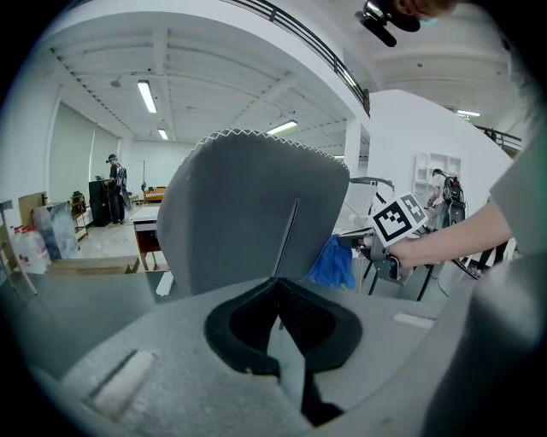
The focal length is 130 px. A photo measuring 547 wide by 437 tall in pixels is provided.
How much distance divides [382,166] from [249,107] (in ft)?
11.516

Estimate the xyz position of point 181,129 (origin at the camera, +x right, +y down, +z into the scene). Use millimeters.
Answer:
(-3328, -3058, 3449)

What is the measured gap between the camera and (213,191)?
0.130m

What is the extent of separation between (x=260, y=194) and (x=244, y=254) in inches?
3.94

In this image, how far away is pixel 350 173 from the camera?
230.2 centimetres

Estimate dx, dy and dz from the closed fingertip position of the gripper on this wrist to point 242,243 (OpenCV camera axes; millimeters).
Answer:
(-57, -13, 73)

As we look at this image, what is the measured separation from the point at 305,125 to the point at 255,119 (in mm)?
1450

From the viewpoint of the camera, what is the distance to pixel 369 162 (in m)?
2.791

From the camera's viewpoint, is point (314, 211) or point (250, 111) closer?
point (314, 211)

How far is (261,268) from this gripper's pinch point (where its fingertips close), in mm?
137

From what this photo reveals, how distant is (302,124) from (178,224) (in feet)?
13.564

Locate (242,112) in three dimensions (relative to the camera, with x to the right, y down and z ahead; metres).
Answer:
(-0.876, -2.687, 2.766)

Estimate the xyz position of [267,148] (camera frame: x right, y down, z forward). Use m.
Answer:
(-0.009, -0.077, 0.139)

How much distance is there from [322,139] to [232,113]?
3.063m

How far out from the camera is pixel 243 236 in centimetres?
17.8

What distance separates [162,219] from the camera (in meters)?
0.150

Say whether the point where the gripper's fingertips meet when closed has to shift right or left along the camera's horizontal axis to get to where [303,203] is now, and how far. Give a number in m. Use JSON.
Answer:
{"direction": "right", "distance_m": 0.037}

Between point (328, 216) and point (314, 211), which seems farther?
point (328, 216)

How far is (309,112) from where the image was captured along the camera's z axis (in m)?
2.532

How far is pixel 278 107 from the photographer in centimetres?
248.1

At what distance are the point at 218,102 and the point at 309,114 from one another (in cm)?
220.0

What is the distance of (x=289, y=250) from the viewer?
24.8 centimetres

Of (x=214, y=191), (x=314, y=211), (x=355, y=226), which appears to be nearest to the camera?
(x=214, y=191)

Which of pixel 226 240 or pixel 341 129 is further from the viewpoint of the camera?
pixel 341 129

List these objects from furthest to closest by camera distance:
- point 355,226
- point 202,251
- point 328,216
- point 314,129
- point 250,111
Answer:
point 314,129 → point 250,111 → point 355,226 → point 328,216 → point 202,251

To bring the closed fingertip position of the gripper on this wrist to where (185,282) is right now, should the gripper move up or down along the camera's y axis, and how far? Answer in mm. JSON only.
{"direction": "down", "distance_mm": 60}

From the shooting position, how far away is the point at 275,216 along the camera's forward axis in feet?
0.619
